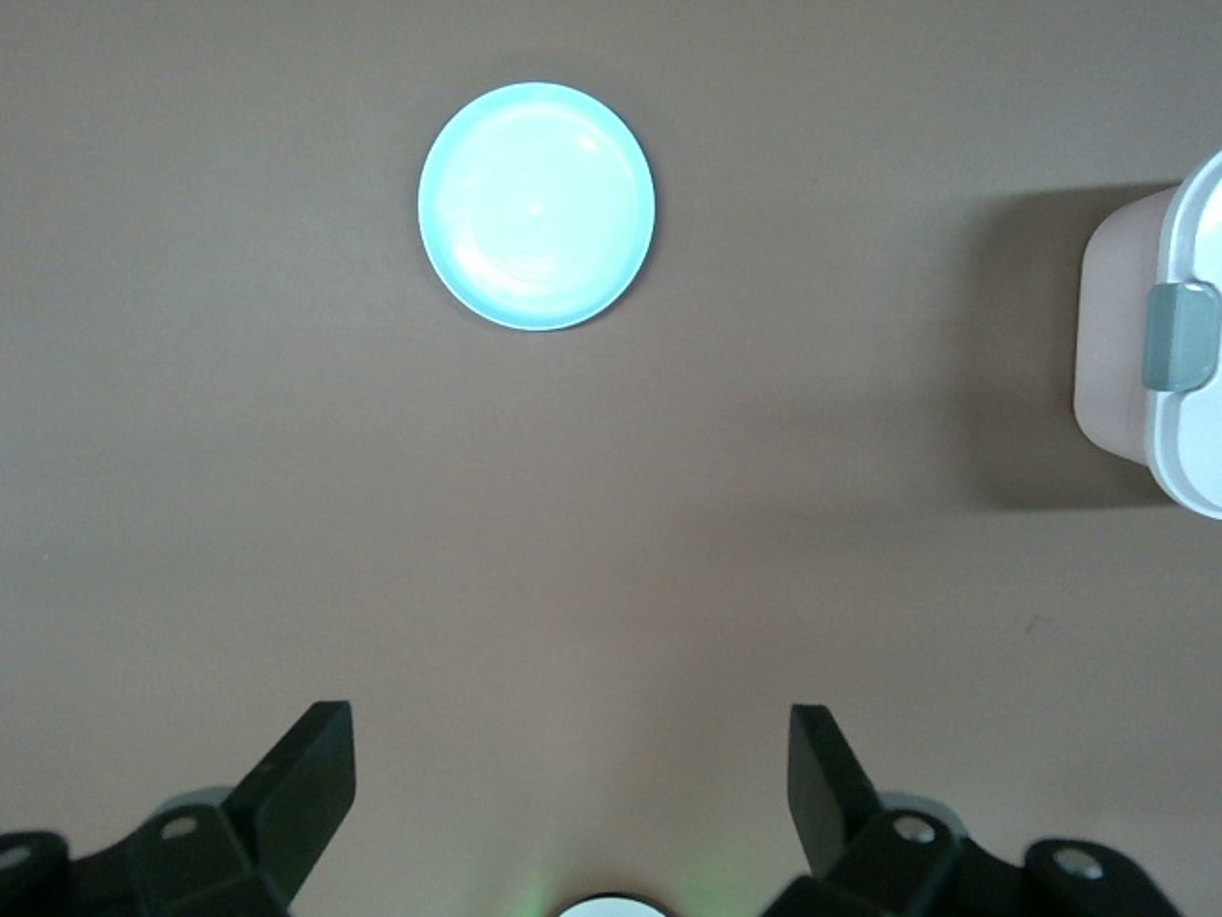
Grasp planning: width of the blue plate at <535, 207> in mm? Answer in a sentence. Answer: To fit around the blue plate at <535, 207>, the fingers should spread 186 mm.
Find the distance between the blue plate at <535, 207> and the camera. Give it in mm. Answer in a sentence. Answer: The distance from the camera to the blue plate at <535, 207> comes out to 587 mm.
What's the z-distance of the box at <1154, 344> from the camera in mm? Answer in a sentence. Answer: The z-distance from the camera to the box at <1154, 344> is 454 mm.
